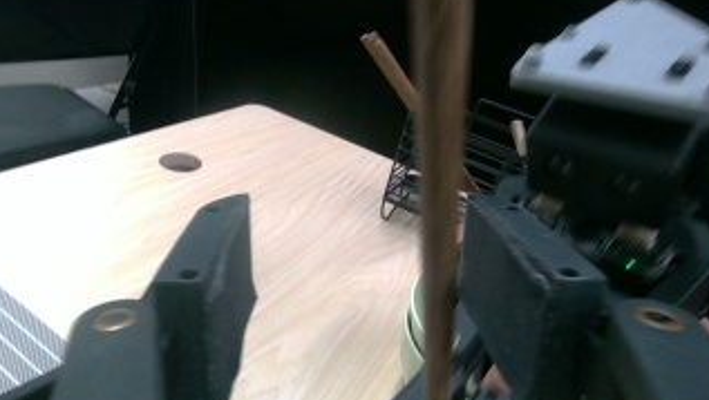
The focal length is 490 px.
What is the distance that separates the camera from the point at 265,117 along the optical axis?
2.456ft

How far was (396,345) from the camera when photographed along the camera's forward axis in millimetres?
392

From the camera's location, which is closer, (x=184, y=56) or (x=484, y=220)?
(x=484, y=220)

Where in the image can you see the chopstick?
(441, 157)

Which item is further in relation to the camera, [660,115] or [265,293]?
[265,293]

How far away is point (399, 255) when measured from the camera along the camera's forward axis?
1.656 ft

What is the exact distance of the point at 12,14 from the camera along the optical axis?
2.519ft

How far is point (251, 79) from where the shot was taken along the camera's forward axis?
4.971 feet

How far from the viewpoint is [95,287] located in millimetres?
359

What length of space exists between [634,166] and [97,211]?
1.449 ft

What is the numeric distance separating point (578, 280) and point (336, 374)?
0.305m

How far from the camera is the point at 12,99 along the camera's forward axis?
1079mm

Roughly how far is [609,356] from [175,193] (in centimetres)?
48.9

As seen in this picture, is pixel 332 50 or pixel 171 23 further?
pixel 171 23

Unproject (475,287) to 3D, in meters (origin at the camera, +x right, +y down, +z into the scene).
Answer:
(0.023, 0.017, 0.096)

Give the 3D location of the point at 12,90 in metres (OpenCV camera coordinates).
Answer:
(-0.841, -0.270, 1.116)

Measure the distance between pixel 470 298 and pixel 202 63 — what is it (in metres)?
1.683

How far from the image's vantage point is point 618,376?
2.55 inches
